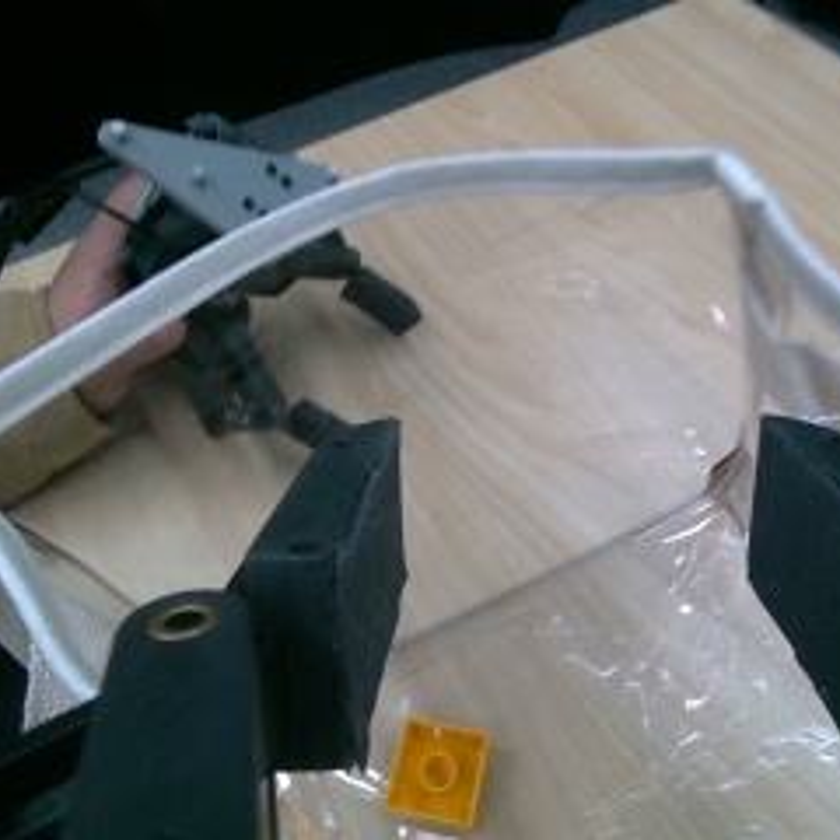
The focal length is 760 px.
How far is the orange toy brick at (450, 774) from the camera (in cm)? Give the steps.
Physical size ~ 3.0 cm
Edge pixels: (398, 762), (479, 781)
Size in pixels = sqrt((479 - 398)**2 + (781 - 762)**2) = 83 px
Depth = focal length * physical size / size in pixels = 760 * 3.0 / 83 = 27.5 cm
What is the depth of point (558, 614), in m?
0.320
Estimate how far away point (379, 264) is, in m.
0.443
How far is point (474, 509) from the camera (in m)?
0.351
